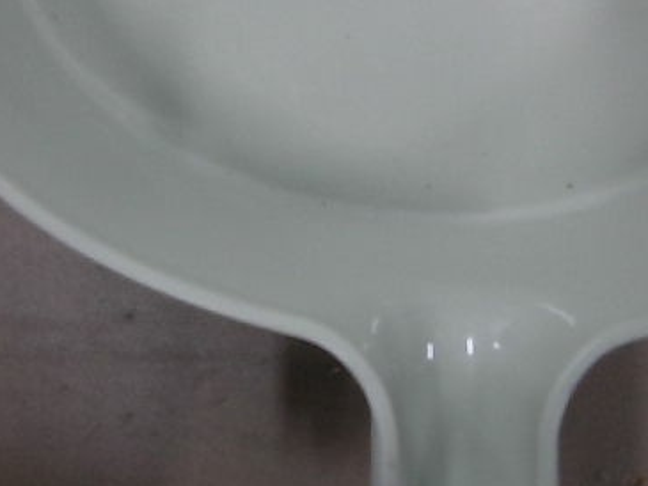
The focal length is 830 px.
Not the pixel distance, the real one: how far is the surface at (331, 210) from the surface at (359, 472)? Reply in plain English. 6.6 cm or so.
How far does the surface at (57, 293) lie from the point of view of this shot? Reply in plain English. Estimated at 19.9 cm.
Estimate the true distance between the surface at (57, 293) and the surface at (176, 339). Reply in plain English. That's roughly 3.0 cm.
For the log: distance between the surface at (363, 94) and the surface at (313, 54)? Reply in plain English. Around 1.4 cm, point to point.
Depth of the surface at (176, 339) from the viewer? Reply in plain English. Close to 19.9 cm.
